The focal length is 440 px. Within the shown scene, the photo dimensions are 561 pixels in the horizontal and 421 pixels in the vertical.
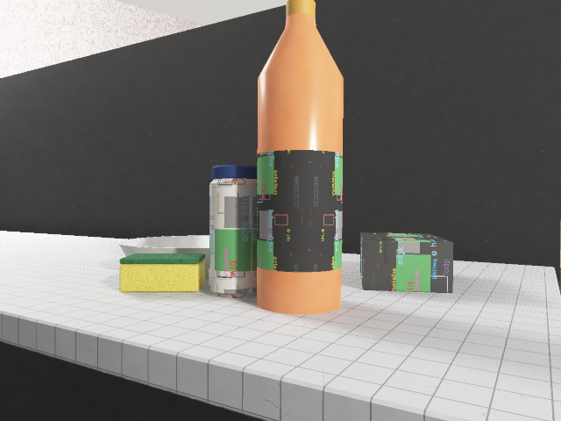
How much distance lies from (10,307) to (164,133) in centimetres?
92.0

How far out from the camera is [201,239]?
817 mm

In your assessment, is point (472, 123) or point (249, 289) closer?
point (249, 289)

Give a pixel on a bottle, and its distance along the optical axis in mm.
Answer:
(300, 172), 416 mm

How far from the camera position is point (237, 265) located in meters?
0.483

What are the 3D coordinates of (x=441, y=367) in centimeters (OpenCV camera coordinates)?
(10.3, 10.1, 28.3)

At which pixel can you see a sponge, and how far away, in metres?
(162, 273), 0.516 metres

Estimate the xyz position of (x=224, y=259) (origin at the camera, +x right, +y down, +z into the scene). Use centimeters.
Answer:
(-6.1, 5.3, 48.5)

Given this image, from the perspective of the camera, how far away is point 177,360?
12.12 inches

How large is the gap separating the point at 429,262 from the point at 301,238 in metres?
0.196

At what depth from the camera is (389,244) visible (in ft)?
1.750

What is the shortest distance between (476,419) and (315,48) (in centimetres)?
34.1

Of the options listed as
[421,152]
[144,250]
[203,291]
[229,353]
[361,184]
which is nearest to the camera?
[229,353]

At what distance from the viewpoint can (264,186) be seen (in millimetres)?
435

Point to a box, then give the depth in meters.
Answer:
(406, 262), 0.531 meters

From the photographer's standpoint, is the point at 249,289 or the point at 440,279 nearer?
the point at 249,289

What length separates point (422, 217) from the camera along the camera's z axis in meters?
0.926

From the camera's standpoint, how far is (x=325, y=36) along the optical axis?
1035 mm

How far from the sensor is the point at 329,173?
42.5 centimetres

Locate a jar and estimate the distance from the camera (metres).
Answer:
(233,231), 0.482 metres

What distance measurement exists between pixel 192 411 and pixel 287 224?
103.5cm
